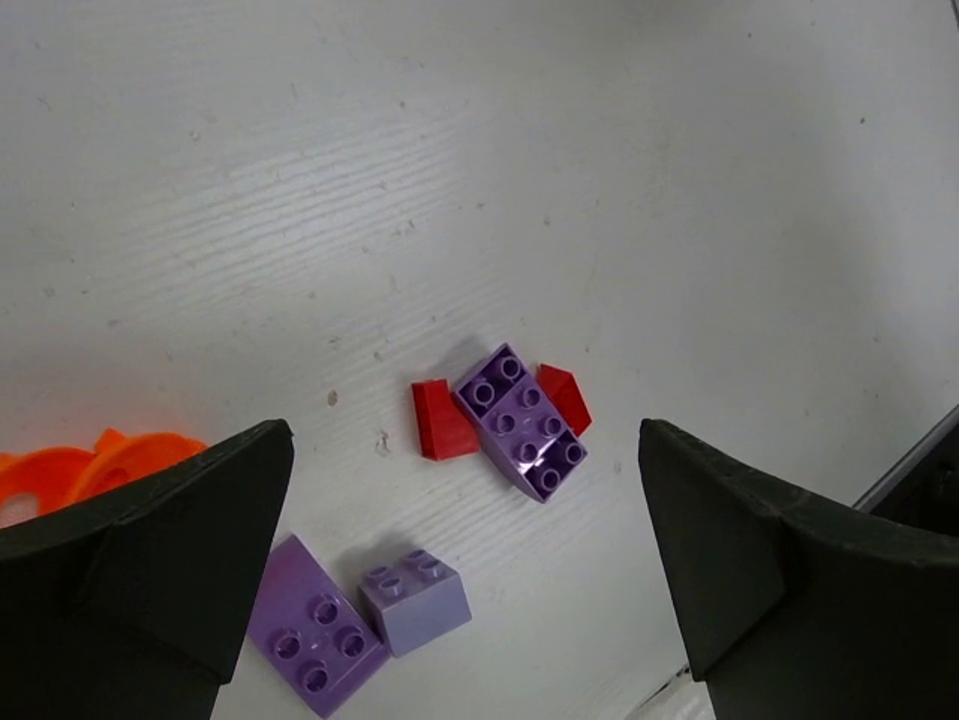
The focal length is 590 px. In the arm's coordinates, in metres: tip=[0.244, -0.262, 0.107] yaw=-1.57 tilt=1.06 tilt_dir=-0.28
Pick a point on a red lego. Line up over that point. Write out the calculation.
Red lego: at (447, 435)
Where the gripper would land: (364, 432)
Error right in the picture ≈ 0.029 m
Error up in the picture ≈ -0.002 m
Picture right, in the arm's axes = (cos(yaw), sin(yaw)) = (cos(-1.57), sin(-1.57)) = (0.001, -1.000)
Picture up, in the arm's axes = (-sin(yaw), cos(yaw)) = (1.000, 0.001)
Move = error right × picture right + error up × picture up = 0.029 × (0.001, -1.000) + (-0.002) × (1.000, 0.001) = (-0.002, -0.029) m
Goal = tip + move = (0.244, -0.262) + (-0.002, -0.029) = (0.242, -0.291) m
Length of the move = √((-0.002)² + (-0.029)²) = 0.029 m
Lined up before moving (within 0.02 m)? 0.029 ≥ 0.02, so no
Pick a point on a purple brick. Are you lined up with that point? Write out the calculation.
Purple brick: at (307, 629)
Where the gripper would land: (364, 432)
Error right in the picture ≈ -0.024 m
Error up in the picture ≈ -0.068 m
Picture right, in the arm's axes = (cos(yaw), sin(yaw)) = (cos(-1.57), sin(-1.57)) = (0.001, -1.000)
Picture up, in the arm's axes = (-sin(yaw), cos(yaw)) = (1.000, 0.001)
Move = error right × picture right + error up × picture up = -0.024 × (0.001, -1.000) + (-0.068) × (1.000, 0.001) = (-0.068, 0.024) m
Goal = tip + move = (0.244, -0.262) + (-0.068, 0.024) = (0.176, -0.238) m
Length of the move = √((-0.068)² + 0.024²) = 0.072 m
Lined up (within 0.02 m)? 0.072 ≥ 0.02, so no
